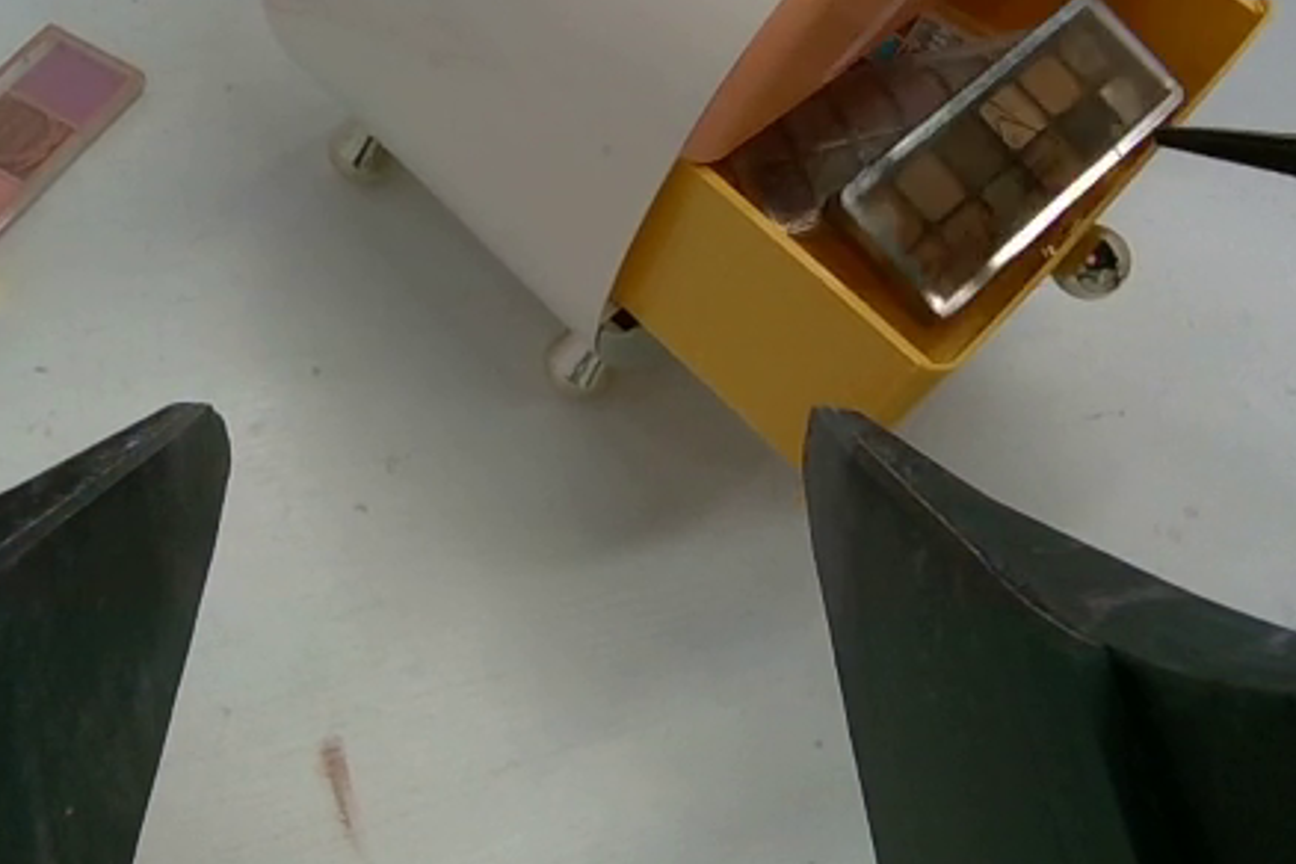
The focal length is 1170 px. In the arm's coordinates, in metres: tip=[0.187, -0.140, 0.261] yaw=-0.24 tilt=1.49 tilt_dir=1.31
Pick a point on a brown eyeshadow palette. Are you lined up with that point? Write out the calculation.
Brown eyeshadow palette: pixel (1016, 152)
Going straight down, the gripper lands at: (332, 810)
Offset right in the image ≈ 0.170 m
Offset up in the image ≈ 0.161 m
Image right, in the arm's axes = (cos(yaw), sin(yaw)) = (cos(-0.24), sin(-0.24)) = (0.971, -0.238)
Image up, in the arm's axes = (-sin(yaw), cos(yaw)) = (0.238, 0.971)
Move = offset right × image right + offset up × image up = 0.170 × (0.971, -0.238) + 0.161 × (0.238, 0.971) = (0.203, 0.116) m
Goal = tip + move = (0.187, -0.140) + (0.203, 0.116) = (0.390, -0.024) m
Length of the move = √(0.203² + 0.116²) = 0.234 m
Lined up (within 0.02 m)? 0.234 ≥ 0.02, so no
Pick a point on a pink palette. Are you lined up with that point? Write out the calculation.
Pink palette: pixel (1, 131)
Going straight down, the gripper lands at: (332, 810)
Offset right in the image ≈ -0.153 m
Offset up in the image ≈ 0.233 m
Image right, in the arm's axes = (cos(yaw), sin(yaw)) = (cos(-0.24), sin(-0.24)) = (0.971, -0.238)
Image up, in the arm's axes = (-sin(yaw), cos(yaw)) = (0.238, 0.971)
Move = offset right × image right + offset up × image up = -0.153 × (0.971, -0.238) + 0.233 × (0.238, 0.971) = (-0.093, 0.263) m
Goal = tip + move = (0.187, -0.140) + (-0.093, 0.263) = (0.094, 0.123) m
Length of the move = √((-0.093)² + 0.263²) = 0.279 m
Lined up (within 0.02 m)? 0.279 ≥ 0.02, so no
